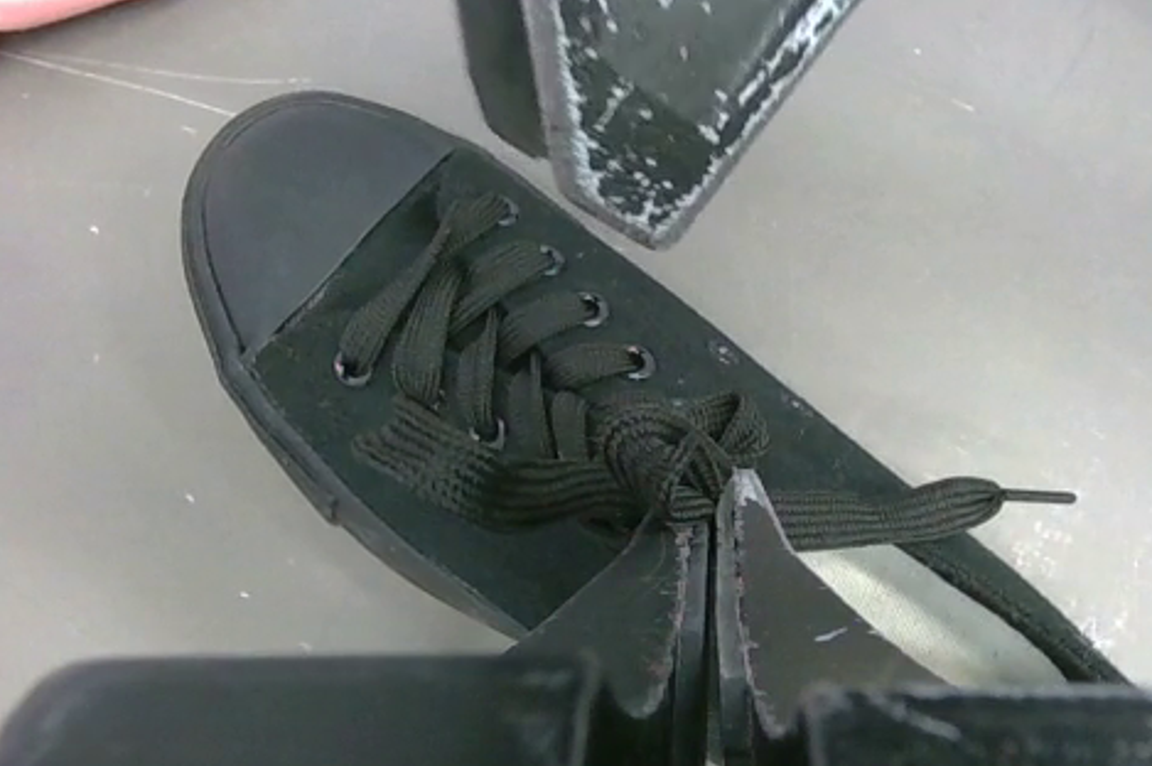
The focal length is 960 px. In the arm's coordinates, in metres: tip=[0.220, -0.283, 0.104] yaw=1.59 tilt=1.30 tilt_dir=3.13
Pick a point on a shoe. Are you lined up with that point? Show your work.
Shoe: pixel (480, 389)
Where the gripper would land if lowered vertically: (683, 605)
Offset right in the picture ~ -0.043 m
Offset up in the picture ~ 0.033 m
Picture right, in the arm's axes = (cos(yaw), sin(yaw)) = (cos(1.59), sin(1.59)) = (-0.019, 1.000)
Picture up, in the arm's axes = (-sin(yaw), cos(yaw)) = (-1.000, -0.019)
Move = offset right * picture right + offset up * picture up = -0.043 * (-0.019, 1.000) + 0.033 * (-1.000, -0.019) = (-0.032, -0.044) m
New position = tip + move = (0.220, -0.283) + (-0.032, -0.044) = (0.188, -0.327) m
Distance to move = sqrt((-0.032)**2 + (-0.044)**2) = 0.054 m
Lined up (within 0.02 m)? 0.054 >= 0.02, so no
